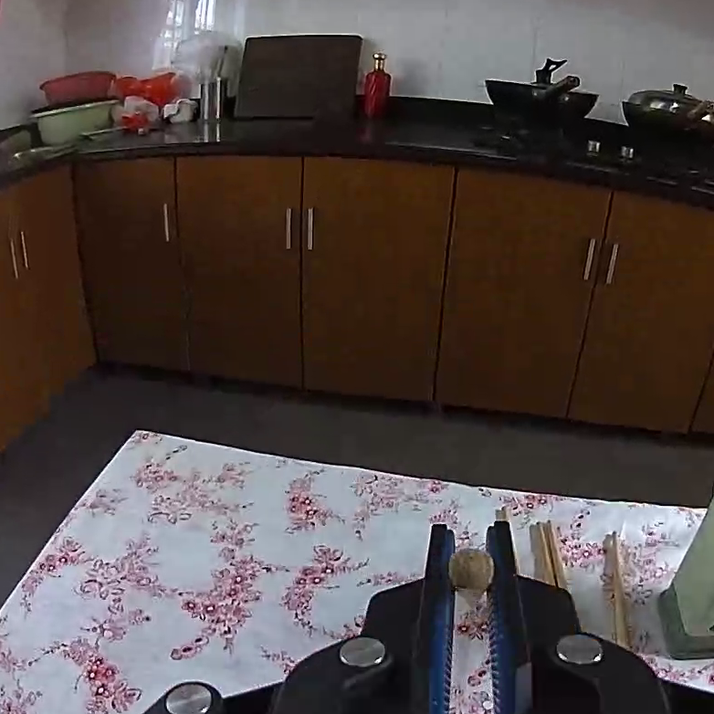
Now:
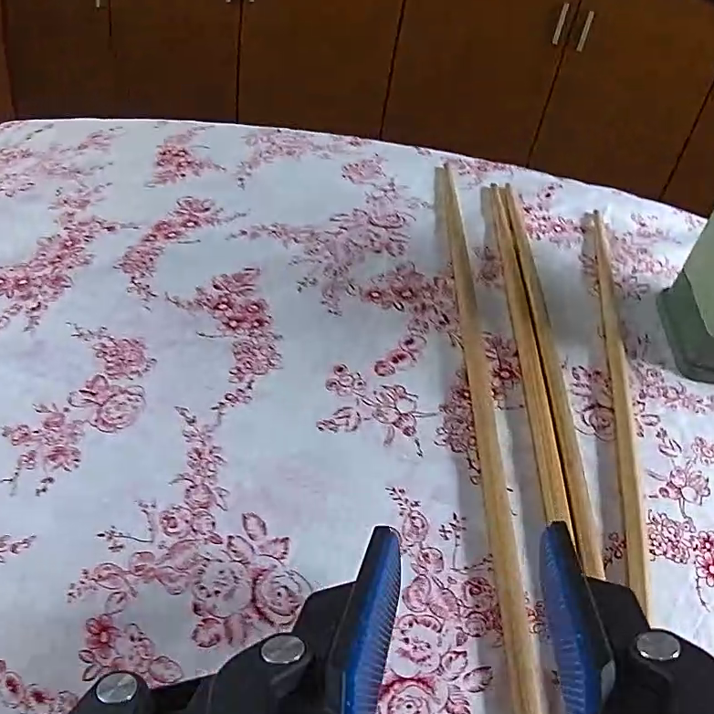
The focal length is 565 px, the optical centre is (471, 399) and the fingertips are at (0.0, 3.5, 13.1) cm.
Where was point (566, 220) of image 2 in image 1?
[592, 545]
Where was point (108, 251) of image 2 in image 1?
[271, 590]
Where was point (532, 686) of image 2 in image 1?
out of view
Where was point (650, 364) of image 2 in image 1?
[648, 655]
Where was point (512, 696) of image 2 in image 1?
out of view
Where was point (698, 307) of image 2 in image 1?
[680, 615]
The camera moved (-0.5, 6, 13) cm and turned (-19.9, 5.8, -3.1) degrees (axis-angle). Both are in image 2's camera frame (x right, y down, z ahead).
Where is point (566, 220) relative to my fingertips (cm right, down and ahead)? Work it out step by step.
Same point in image 1: (592, 545)
Lens distortion: too large to triangulate
Estimated depth ~ 28.3 cm
Right of the camera ~ 5.0 cm
Down from the camera ~ -9.4 cm
From the fingertips = (right, down, depth) - fingertips = (5.0, -9.4, 28.3) - (0.0, 3.5, 13.1) = (5.0, -12.9, 15.2) cm
Is that point where the fingertips would close? no
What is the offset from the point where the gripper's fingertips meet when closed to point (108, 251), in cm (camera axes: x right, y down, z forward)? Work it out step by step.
Same point in image 1: (271, 590)
Lens distortion: too large to triangulate
Estimated depth ~ 20.0 cm
Right of the camera ~ -15.6 cm
Down from the camera ~ -6.4 cm
From the fingertips = (right, down, depth) - fingertips = (-15.6, -6.4, 20.0) - (0.0, 3.5, 13.1) = (-15.6, -9.9, 6.9) cm
Is that point where the fingertips would close? no
